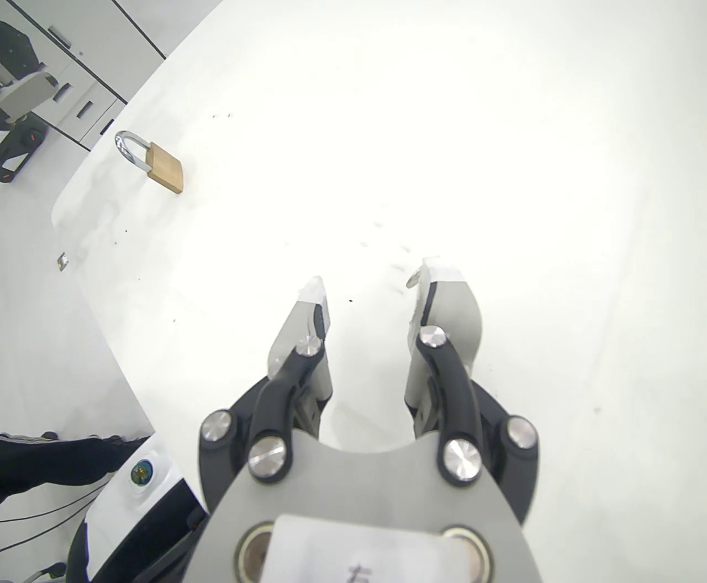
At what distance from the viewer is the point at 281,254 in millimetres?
202

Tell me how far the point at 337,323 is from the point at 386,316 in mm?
33

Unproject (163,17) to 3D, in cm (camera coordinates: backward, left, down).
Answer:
(-177.9, 145.3, -201.3)

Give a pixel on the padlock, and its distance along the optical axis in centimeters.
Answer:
[153,162], 23.8 centimeters

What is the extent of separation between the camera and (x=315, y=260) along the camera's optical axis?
191 mm

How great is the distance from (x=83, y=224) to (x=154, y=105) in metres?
0.188

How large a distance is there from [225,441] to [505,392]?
13.4 centimetres

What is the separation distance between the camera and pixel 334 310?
17.6 centimetres

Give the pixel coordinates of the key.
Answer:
(412, 281)

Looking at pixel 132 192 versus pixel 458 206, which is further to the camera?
pixel 132 192

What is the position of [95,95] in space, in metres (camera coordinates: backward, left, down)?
(-1.677, 1.843, -1.328)

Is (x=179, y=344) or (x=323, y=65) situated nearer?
(x=179, y=344)

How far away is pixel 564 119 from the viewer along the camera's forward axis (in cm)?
16.3

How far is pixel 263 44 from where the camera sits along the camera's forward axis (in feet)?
0.963

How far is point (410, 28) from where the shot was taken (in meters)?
0.228

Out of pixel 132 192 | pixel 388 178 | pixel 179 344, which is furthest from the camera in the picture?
pixel 132 192

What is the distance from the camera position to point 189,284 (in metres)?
0.227

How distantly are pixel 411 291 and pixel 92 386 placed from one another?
5.021ft

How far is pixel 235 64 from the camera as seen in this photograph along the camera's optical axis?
11.85 inches
